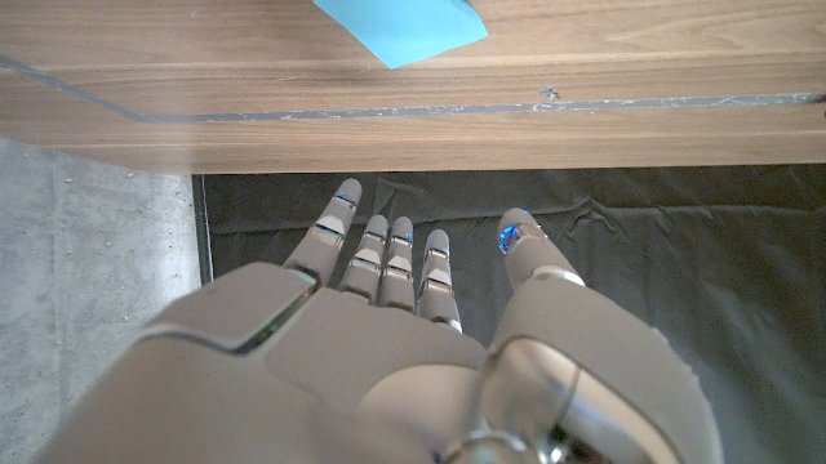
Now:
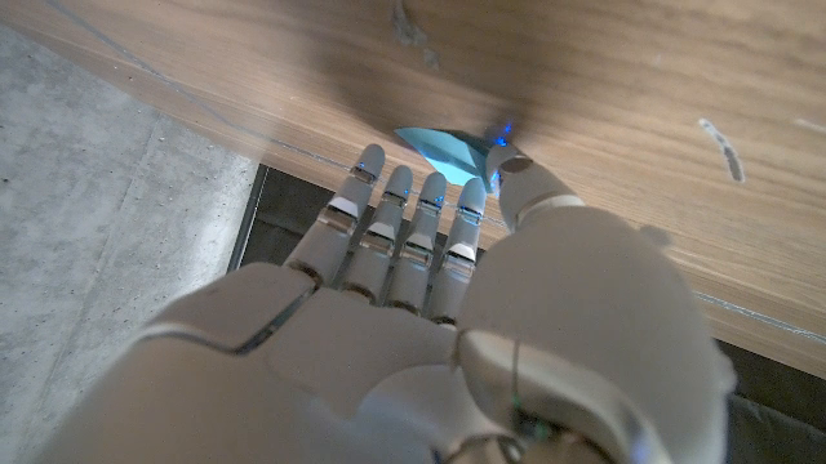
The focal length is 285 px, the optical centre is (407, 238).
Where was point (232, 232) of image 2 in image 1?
[193, 260]
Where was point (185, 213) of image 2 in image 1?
[131, 254]
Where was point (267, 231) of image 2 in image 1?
[228, 242]
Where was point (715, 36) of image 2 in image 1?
out of view
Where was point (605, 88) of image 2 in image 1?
out of view
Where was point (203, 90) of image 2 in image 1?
[89, 70]
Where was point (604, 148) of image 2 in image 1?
out of view
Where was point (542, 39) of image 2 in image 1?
out of view
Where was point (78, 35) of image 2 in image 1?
out of view
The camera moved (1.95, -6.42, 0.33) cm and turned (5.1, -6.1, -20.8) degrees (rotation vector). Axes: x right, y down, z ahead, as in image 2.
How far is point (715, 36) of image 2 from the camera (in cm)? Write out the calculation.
Same point in image 1: out of view, so can't triangulate
Estimated depth ~ 6.9 cm
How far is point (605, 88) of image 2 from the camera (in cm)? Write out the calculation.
Same point in image 1: out of view, so can't triangulate
Estimated depth ~ 9.7 cm
